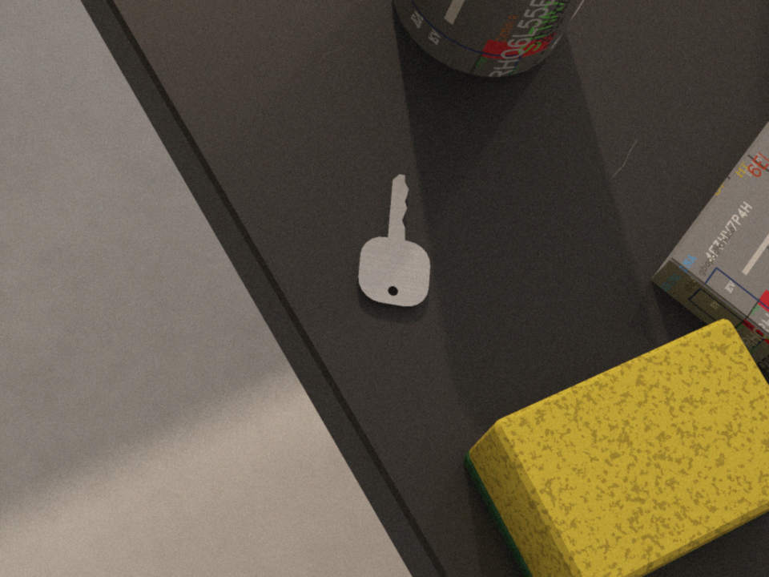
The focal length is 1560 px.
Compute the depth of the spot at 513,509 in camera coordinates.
54.5 centimetres
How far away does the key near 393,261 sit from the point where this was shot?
59.2 centimetres
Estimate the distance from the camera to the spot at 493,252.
60.8 centimetres
